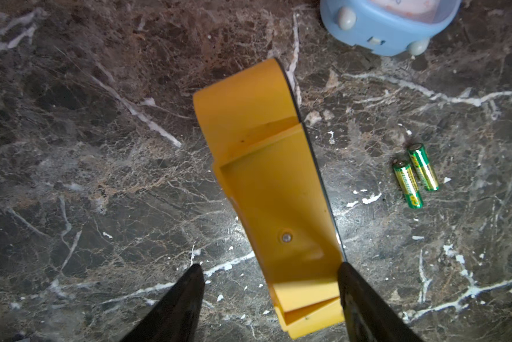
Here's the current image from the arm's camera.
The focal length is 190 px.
[request] If the light-blue gadget were reflected across the gripper in the camera view, which side of the gripper would it end up on, left or right?
A. left
B. right
[reply] A. left
[request] If the gripper moved a little to the left in this view, would it get closer to the light-blue gadget?
A. no
B. yes
[reply] A. no
